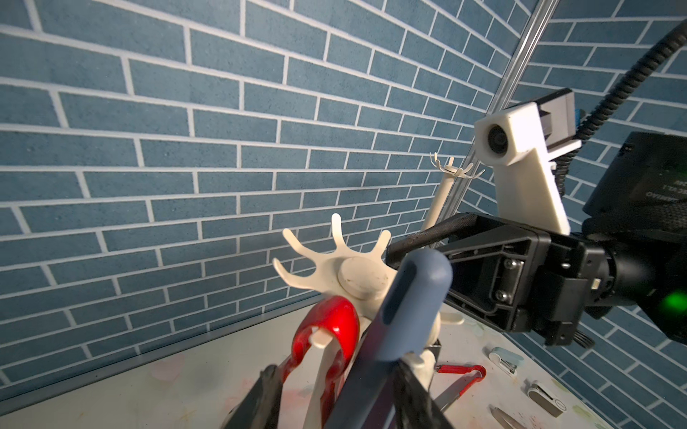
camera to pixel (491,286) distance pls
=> 15.5 cm
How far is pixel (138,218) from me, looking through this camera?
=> 35.0 cm
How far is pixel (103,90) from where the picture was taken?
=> 26.7 cm
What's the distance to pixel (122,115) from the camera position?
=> 28.5 cm
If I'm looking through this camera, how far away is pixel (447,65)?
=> 52.2 cm
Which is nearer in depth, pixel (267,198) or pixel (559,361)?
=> pixel (267,198)
